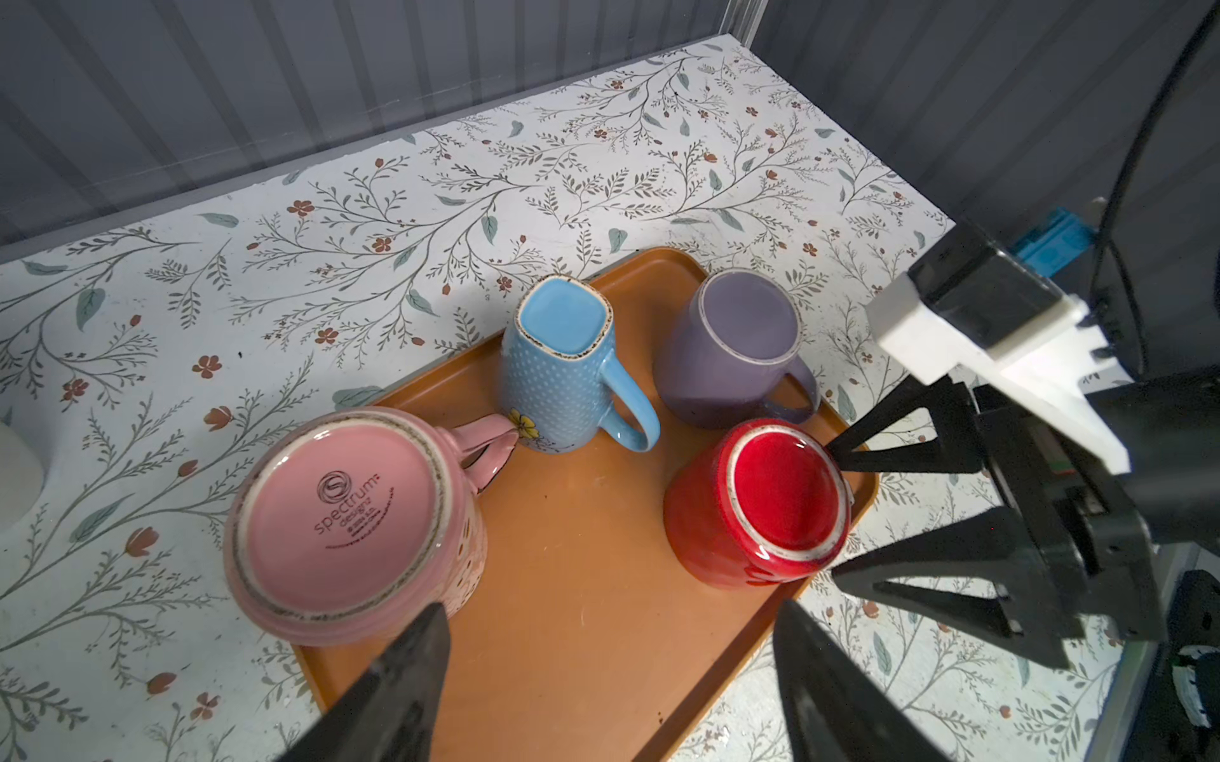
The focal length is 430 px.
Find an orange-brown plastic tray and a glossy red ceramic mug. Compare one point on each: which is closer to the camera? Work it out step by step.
Orange-brown plastic tray: pixel (599, 649), depth ~ 26.2 cm
Glossy red ceramic mug: pixel (760, 496), depth ~ 23.2 cm
Compare the depths: 23.2 < 26.2
Closer: glossy red ceramic mug
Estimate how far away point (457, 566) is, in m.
0.190
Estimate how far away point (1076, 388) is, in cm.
15.6
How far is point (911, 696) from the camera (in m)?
0.284
